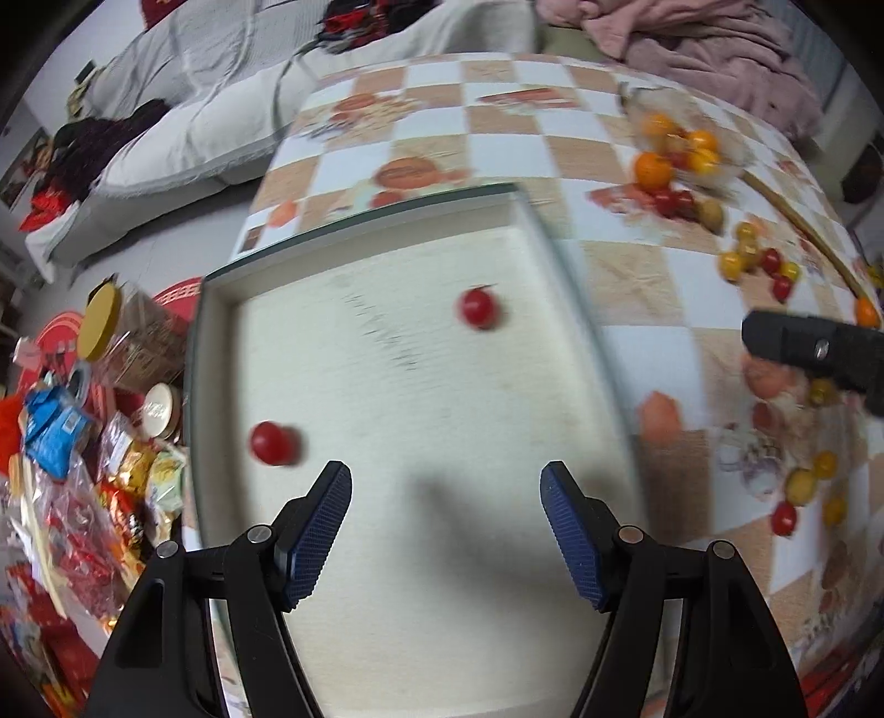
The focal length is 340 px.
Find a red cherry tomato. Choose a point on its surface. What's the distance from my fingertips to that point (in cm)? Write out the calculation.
Where the fingertips would meet: pixel (444, 465), depth ≈ 13.1 cm
Red cherry tomato: pixel (477, 305), depth ≈ 16.7 cm
Ahead = object depth - fingertip depth = 16.7 - 13.1 = 3.6 cm
Right of the fingertips ≈ 1.6 cm
Down from the fingertips ≈ -7.1 cm
Total distance = √(ahead² + right² + down²) = √(3.6² + 1.6² + (-7.1)²) = 8.1 cm
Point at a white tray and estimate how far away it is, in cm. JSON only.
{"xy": [443, 604], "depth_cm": 13.8}
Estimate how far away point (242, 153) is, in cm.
68.9
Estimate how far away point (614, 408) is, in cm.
13.4
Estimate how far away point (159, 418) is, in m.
0.319
